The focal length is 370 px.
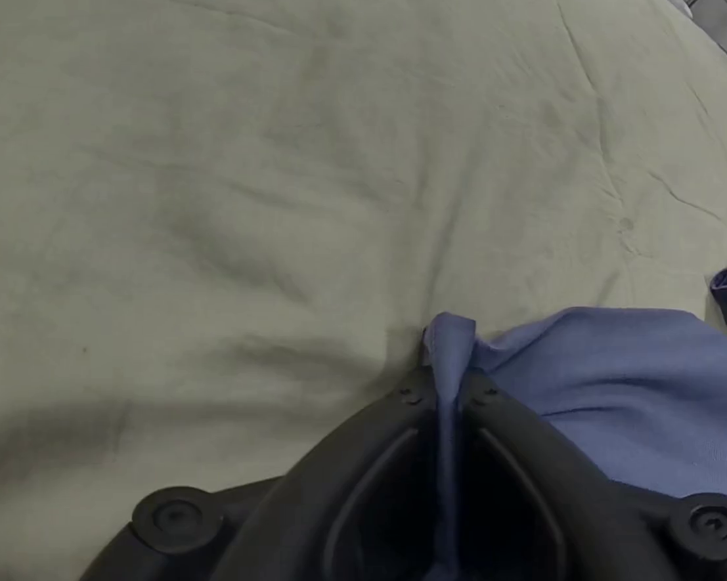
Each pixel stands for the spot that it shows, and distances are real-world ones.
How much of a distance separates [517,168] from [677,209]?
0.126 metres

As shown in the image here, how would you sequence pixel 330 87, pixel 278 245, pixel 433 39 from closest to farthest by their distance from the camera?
pixel 278 245
pixel 330 87
pixel 433 39

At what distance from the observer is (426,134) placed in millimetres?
129

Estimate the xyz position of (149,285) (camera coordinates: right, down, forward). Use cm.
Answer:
(-5.7, 0.1, 9.1)

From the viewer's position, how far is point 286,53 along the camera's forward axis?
12.6 cm

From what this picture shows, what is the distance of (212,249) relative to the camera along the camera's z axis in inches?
3.86

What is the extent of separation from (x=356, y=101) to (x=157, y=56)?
8.2 cm

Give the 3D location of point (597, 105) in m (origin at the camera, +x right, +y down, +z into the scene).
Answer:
(0.139, -0.109, 0.173)

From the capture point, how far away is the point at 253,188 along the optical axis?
4.18 inches

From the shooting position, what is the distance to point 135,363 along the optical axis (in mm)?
85

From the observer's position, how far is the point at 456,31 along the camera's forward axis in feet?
0.521

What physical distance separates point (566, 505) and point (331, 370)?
63 millimetres

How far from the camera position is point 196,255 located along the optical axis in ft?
0.317

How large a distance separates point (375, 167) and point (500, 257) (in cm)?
5.3

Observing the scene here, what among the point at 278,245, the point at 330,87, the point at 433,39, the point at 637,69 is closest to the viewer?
the point at 278,245

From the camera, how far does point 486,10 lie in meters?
0.177

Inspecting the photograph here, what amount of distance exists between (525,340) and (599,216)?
3.08 inches

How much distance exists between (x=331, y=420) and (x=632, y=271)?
139 millimetres

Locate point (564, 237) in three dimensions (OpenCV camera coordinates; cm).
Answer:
(7.9, -1.9, 13.2)

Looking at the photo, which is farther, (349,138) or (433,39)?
(433,39)

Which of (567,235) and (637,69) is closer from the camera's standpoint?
(567,235)

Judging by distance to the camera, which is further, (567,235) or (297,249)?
(567,235)

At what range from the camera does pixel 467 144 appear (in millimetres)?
132
